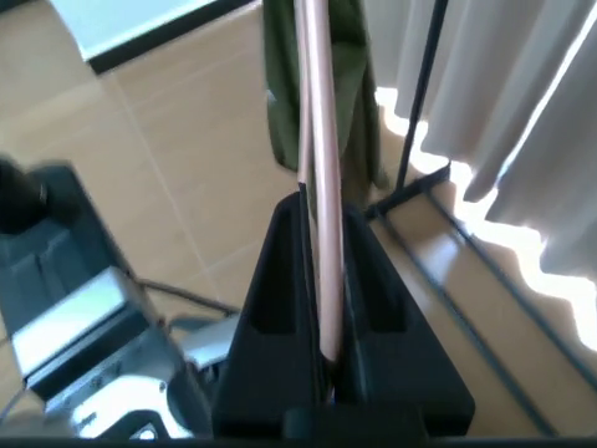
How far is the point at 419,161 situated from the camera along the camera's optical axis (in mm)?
1242

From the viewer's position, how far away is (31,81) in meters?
1.726

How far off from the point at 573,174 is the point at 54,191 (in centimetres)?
94.5

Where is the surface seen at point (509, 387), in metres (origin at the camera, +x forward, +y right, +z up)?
(0.937, 0.485, -0.377)

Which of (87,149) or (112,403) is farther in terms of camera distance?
(87,149)

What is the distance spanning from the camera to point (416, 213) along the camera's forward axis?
1.169 meters

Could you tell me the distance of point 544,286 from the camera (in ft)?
3.355

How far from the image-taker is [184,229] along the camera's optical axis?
127.2cm

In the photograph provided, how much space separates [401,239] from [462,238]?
0.162 meters

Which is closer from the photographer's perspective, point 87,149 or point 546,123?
point 546,123

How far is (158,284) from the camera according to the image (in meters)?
1.201

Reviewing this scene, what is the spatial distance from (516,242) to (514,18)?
57.8 cm

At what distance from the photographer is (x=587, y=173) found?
0.828m

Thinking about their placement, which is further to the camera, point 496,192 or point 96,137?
point 96,137

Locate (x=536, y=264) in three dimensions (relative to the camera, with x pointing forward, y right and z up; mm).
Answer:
(1050, 611, -104)

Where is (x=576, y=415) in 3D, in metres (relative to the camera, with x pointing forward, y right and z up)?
(0.893, 0.608, -0.418)

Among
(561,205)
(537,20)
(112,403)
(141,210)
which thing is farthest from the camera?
(141,210)

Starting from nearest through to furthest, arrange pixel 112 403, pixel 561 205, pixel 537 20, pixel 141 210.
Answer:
pixel 112 403, pixel 537 20, pixel 561 205, pixel 141 210

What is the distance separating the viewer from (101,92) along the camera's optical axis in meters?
1.616

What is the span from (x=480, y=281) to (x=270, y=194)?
64.7cm

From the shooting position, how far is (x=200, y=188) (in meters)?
1.330

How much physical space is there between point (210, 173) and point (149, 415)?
102.8cm
